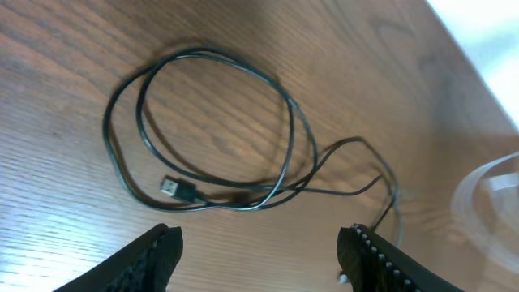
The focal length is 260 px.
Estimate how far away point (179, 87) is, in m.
0.241
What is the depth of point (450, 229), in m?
0.574
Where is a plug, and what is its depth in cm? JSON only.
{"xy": [181, 190], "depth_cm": 24.7}
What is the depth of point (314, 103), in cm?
32.7
